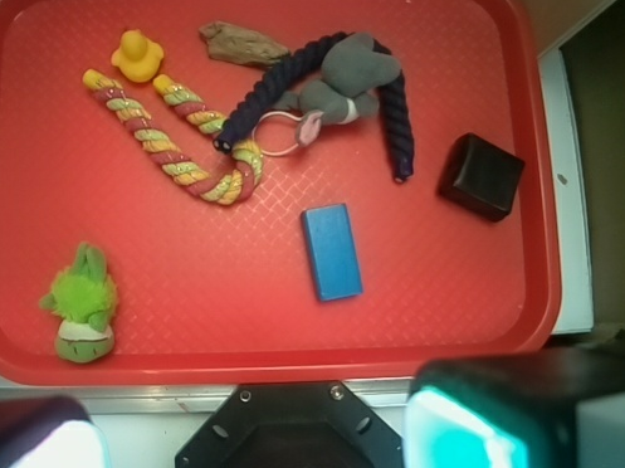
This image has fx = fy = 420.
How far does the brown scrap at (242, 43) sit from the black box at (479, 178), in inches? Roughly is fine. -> ~7 in
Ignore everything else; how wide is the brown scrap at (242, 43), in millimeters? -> ~26 mm
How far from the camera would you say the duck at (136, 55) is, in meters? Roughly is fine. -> ~0.28 m
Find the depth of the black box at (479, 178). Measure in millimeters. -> ~278 mm
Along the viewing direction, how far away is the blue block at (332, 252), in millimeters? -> ~280 mm
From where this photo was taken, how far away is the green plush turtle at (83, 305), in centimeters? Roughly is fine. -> ~26 cm
